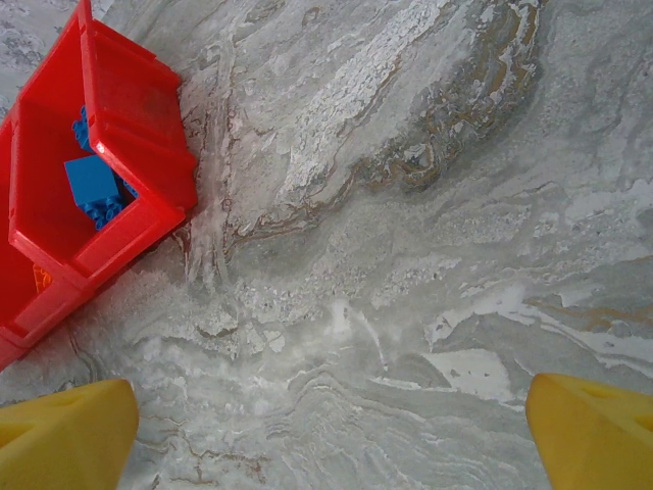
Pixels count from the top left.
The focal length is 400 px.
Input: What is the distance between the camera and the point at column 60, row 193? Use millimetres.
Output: 320 mm
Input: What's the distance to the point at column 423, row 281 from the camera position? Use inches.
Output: 7.2 in
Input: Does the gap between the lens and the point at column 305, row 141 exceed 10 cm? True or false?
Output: true
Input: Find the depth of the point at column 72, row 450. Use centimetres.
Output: 7.3 cm
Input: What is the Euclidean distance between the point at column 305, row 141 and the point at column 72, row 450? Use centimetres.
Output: 20.0 cm
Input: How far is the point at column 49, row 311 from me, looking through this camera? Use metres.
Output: 0.323 m
